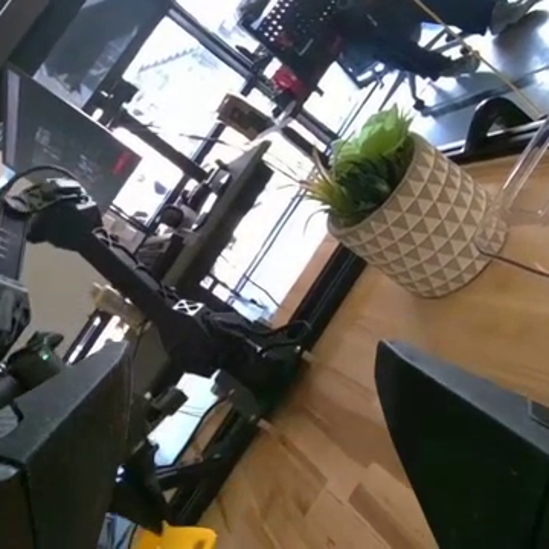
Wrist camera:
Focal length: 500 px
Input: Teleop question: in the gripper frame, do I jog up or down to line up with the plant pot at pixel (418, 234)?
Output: Move down.
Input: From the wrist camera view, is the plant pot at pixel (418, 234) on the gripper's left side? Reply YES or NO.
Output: NO
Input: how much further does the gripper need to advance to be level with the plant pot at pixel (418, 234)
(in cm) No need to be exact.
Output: Roughly 35 centimetres ahead of the tips.
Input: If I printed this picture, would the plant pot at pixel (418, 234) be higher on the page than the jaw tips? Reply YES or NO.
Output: YES.
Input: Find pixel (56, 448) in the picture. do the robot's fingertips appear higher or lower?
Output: The robot's fingertips are higher in the picture.
